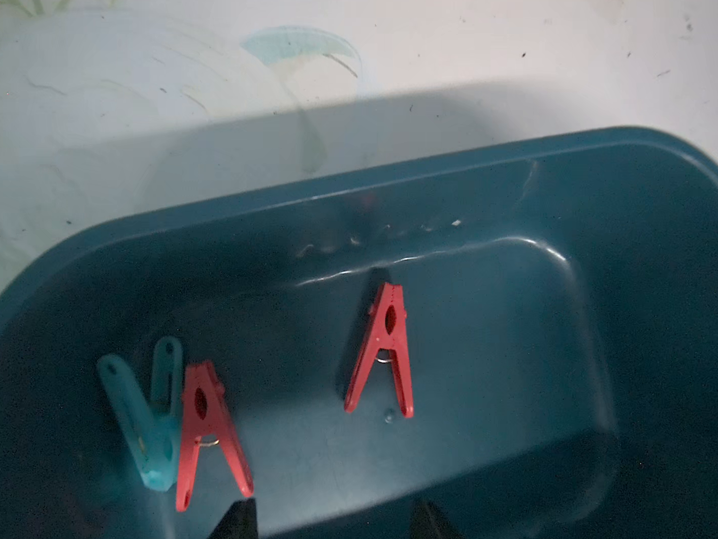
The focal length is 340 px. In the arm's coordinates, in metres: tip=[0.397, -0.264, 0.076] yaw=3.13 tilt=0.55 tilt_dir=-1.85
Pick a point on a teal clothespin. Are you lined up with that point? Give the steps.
Teal clothespin: pixel (149, 422)
Going straight down, the gripper lands at: (314, 437)
Gap right in the image ≈ -0.065 m
Gap up in the image ≈ 0.011 m
Image right, in the arm's axes = (cos(yaw), sin(yaw)) = (cos(3.13), sin(3.13)) = (-1.000, 0.012)
Image up, in the arm's axes = (-sin(yaw), cos(yaw)) = (-0.012, -1.000)
Move = gap right × image right + gap up × image up = -0.065 × (-1.000, 0.012) + 0.011 × (-0.012, -1.000) = (0.065, -0.012) m
New position = tip + move = (0.397, -0.264) + (0.065, -0.012) = (0.462, -0.276) m
Length of the move = √(0.065² + (-0.012)²) = 0.066 m
Lined up (within 0.02 m)? 0.066 ≥ 0.02, so no
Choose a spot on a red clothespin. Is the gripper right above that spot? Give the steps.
Red clothespin: pixel (207, 420)
Going straight down, the gripper lands at: (314, 437)
Gap right in the image ≈ -0.044 m
Gap up in the image ≈ 0.011 m
Image right, in the arm's axes = (cos(yaw), sin(yaw)) = (cos(3.13), sin(3.13)) = (-1.000, 0.012)
Image up, in the arm's axes = (-sin(yaw), cos(yaw)) = (-0.012, -1.000)
Move = gap right × image right + gap up × image up = -0.044 × (-1.000, 0.012) + 0.011 × (-0.012, -1.000) = (0.044, -0.012) m
New position = tip + move = (0.397, -0.264) + (0.044, -0.012) = (0.441, -0.276) m
Length of the move = √(0.044² + (-0.012)²) = 0.046 m
Lined up (within 0.02 m)? 0.046 ≥ 0.02, so no
